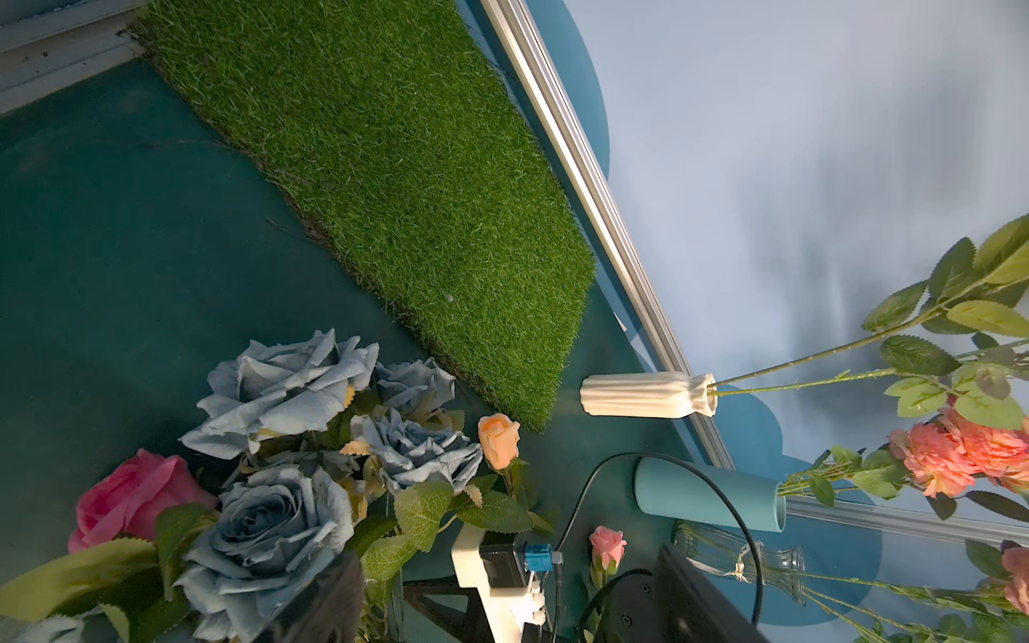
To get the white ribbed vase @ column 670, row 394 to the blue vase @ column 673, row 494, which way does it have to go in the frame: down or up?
Down
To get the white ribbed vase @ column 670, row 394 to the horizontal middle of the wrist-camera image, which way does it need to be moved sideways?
Left
